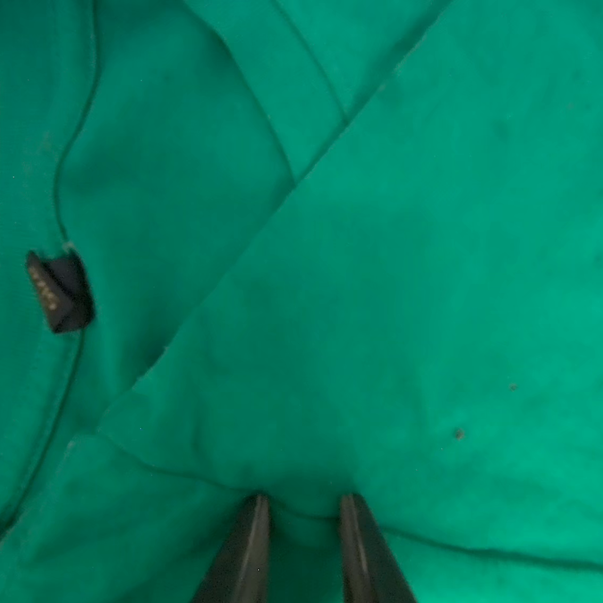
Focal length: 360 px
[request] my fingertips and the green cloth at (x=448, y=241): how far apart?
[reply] It's 7.7cm.
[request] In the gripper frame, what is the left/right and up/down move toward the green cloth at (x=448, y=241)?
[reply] You'd move 3.6cm right and 6.2cm up.
